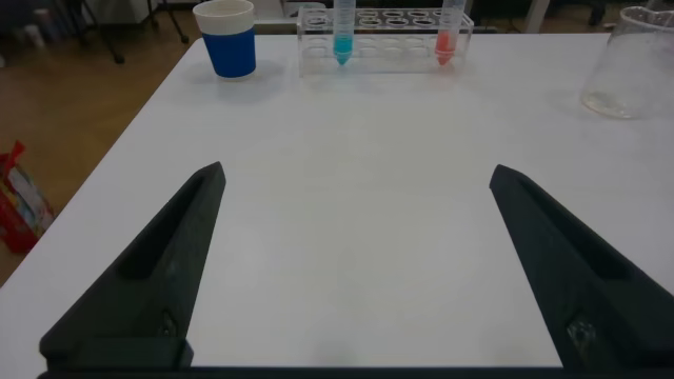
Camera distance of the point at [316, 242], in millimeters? 279mm
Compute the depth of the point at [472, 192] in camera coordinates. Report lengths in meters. 0.321m
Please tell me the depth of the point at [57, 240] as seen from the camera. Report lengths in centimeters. 28.1cm
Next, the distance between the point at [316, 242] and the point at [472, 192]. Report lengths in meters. 0.157m
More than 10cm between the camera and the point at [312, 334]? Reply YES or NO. YES
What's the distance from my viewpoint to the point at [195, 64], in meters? 0.520m
